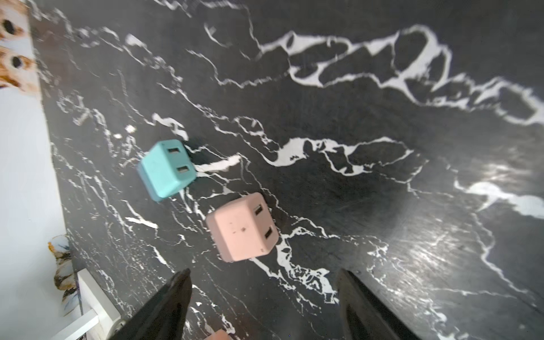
> Compare the depth of the surface at (166,167) and the surface at (93,74). Which is farther? Reply in plain English.
I think the surface at (93,74).
> Please tell me whether the surface at (235,169) or the surface at (277,41) is farther from the camera. Reply in plain English.
Farther: the surface at (235,169)
> Kindly provide the distance between the surface at (166,167) and the surface at (93,74). Reply in plain English.
Looks like 7 inches.
> Hey, which is nearer the camera, the surface at (150,63) or the surface at (300,118)? Reply in plain English.
The surface at (300,118) is nearer the lens.
> I want to know how far the surface at (277,41) is from the surface at (300,118). Reply in plain English.
I'd say 2 inches.
> Distance, the surface at (235,169) to the surface at (358,303)? Reply in plain English.
About 5 inches.
> what depth is the surface at (358,303) at
Reply in plain English.
Around 3 inches.
